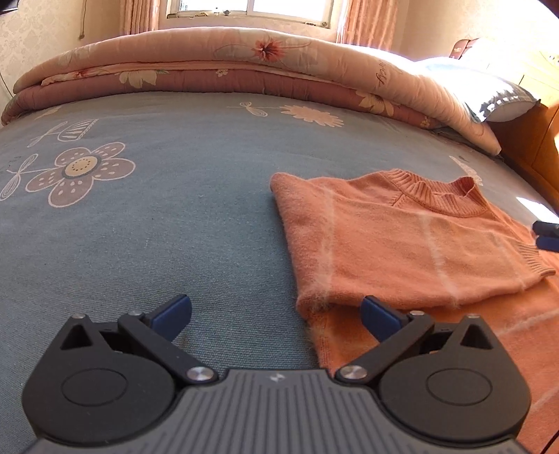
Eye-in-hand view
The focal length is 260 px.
The straight-line distance between the surface at (x=355, y=268) and the surface at (x=489, y=272) is 7.2 in.
When the blue bed sheet at (x=157, y=227) and the folded peach floral quilt at (x=217, y=66) are compared by distance to the camera, the closer is the blue bed sheet.
Measured from the camera, the orange knit sweater at (x=401, y=244) is 8.8 in away.
The depth gap between the surface at (x=413, y=216) and the farther surface at (x=243, y=132) is 5.4 in.
Of the surface at (x=445, y=212) and the surface at (x=100, y=279), the one nearer the lens is the surface at (x=100, y=279).
